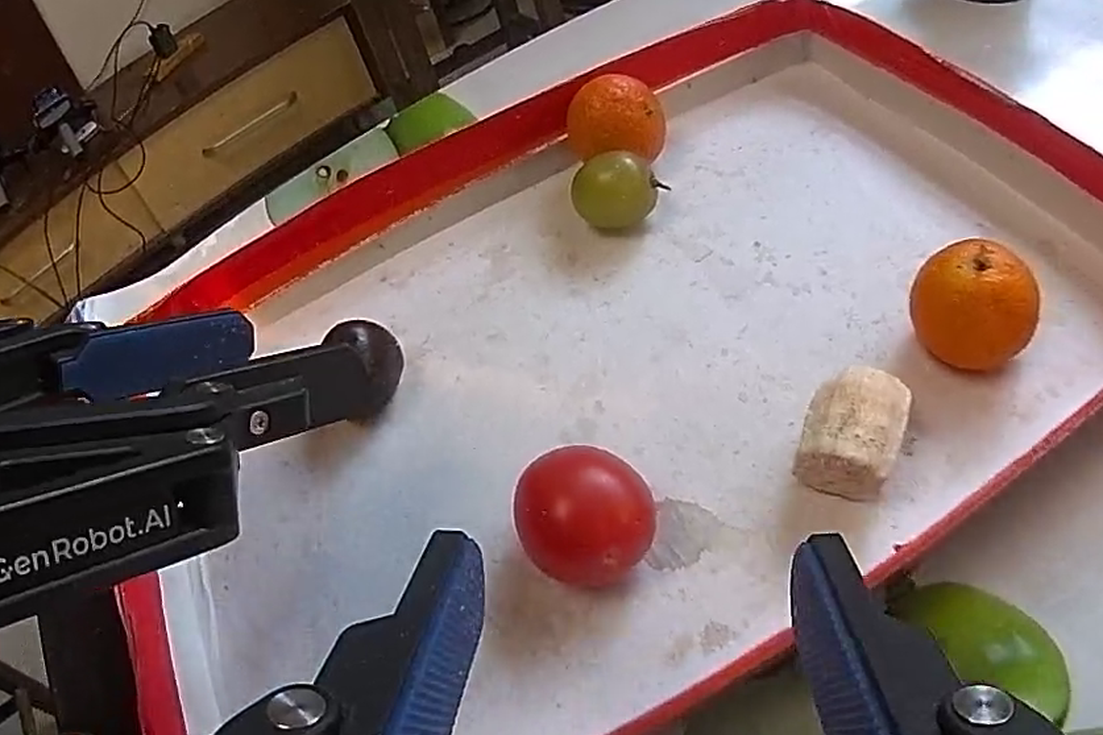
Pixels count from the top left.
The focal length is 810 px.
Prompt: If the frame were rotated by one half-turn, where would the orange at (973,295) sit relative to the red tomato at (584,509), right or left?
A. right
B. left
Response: B

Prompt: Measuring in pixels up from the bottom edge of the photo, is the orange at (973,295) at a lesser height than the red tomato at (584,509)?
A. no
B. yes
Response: A

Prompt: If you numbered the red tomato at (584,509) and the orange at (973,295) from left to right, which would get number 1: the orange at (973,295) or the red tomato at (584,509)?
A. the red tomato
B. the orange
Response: A

